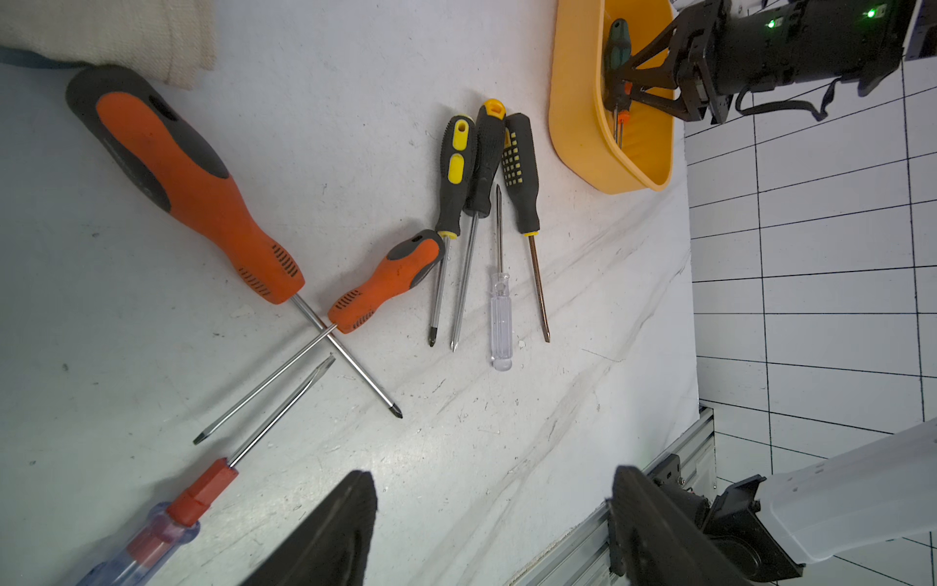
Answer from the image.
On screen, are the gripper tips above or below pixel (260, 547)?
above
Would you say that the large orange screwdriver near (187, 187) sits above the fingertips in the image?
yes
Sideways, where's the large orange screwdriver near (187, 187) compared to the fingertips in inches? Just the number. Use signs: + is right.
-4.6
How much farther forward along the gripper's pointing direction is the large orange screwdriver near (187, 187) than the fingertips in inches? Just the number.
2.9
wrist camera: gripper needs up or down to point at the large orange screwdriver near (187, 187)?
up
